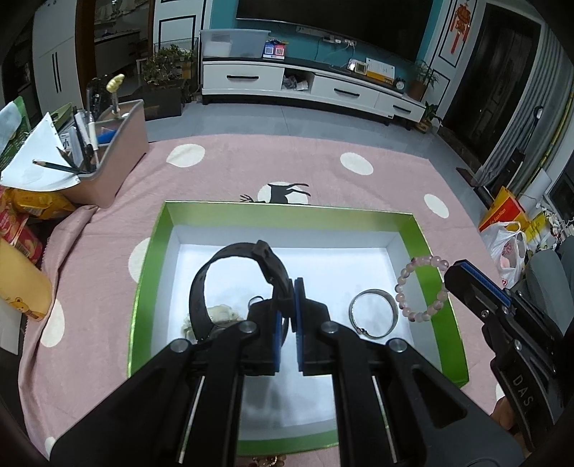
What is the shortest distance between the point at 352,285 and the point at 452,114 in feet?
9.90

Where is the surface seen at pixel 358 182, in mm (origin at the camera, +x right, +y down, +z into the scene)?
(128, -81, 375)

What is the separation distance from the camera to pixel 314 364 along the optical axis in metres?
0.06

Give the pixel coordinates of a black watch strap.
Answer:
(215, 265)

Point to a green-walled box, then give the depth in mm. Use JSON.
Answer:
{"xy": [437, 280], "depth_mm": 186}

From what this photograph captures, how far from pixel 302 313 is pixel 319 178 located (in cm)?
30.0

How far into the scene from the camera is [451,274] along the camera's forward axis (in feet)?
0.36

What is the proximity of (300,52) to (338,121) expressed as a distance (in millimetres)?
734

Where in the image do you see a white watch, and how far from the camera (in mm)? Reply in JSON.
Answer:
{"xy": [224, 312], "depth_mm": 168}

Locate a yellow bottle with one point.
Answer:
(21, 284)

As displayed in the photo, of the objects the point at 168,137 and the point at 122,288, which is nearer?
the point at 122,288

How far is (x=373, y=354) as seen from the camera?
0.07 metres

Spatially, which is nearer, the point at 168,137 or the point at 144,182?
the point at 144,182

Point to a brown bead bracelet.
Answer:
[267,459]

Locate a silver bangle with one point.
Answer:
(372, 314)

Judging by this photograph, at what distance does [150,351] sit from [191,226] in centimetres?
13.1

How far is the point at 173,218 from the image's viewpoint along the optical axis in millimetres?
202

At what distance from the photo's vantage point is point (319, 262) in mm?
257

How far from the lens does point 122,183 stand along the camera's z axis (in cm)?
27.7

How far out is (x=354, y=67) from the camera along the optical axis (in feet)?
5.01

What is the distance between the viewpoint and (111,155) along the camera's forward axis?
23.2 cm

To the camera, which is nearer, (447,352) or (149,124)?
(447,352)

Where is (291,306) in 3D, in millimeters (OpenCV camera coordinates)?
(2, 35, 94)
